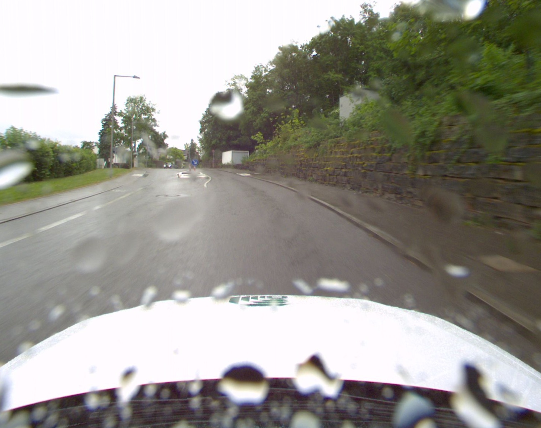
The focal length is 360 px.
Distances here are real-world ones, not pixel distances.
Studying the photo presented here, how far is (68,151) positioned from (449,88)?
31.7 metres

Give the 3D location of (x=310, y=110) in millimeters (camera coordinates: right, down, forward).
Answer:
(6073, -15908, 54419)

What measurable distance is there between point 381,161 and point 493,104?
617 centimetres

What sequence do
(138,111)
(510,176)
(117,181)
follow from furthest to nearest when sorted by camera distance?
(138,111) → (117,181) → (510,176)

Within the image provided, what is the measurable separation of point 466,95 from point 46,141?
95.6 feet

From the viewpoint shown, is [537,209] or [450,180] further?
[450,180]

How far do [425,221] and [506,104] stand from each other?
3079 mm

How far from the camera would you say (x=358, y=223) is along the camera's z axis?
341 inches

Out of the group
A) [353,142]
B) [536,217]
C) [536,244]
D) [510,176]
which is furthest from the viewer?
[353,142]

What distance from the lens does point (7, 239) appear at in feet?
23.7

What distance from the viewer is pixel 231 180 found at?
27083 mm

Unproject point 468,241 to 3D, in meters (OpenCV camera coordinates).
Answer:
(3.37, 0.42, 6.48)

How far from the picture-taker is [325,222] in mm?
8919

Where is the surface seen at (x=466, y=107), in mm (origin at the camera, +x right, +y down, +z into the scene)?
(5357, -2924, 9808)

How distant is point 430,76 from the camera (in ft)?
44.6

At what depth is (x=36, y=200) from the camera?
13240 millimetres

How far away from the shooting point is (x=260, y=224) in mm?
8848

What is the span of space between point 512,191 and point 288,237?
440 cm

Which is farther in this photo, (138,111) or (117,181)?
(138,111)

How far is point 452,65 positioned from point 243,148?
188 ft

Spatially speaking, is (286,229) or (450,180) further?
(450,180)

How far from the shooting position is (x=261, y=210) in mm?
11414

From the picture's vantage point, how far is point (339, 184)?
61.4 feet
